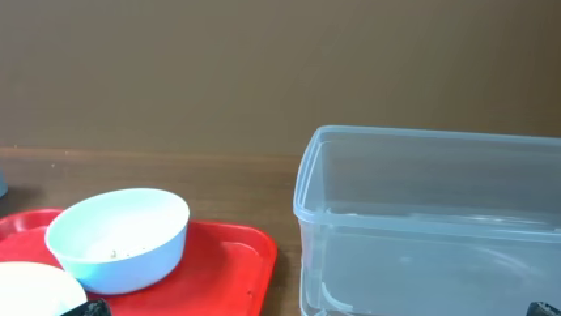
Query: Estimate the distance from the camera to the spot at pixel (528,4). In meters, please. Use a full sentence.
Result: From the look of it, the spot at pixel (528,4) is 0.509 m from the camera.
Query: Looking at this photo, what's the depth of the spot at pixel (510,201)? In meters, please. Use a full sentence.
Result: Looking through the camera, the spot at pixel (510,201) is about 0.437 m away.
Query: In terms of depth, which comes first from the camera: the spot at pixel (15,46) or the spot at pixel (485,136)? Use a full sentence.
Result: For the spot at pixel (15,46) versus the spot at pixel (485,136), closer to the camera is the spot at pixel (485,136).
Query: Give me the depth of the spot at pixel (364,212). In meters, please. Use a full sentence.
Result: The camera sees the spot at pixel (364,212) at a depth of 0.474 m.
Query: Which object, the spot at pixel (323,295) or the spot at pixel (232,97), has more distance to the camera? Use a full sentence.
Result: Out of the spot at pixel (323,295) and the spot at pixel (232,97), the one further from the camera is the spot at pixel (232,97).
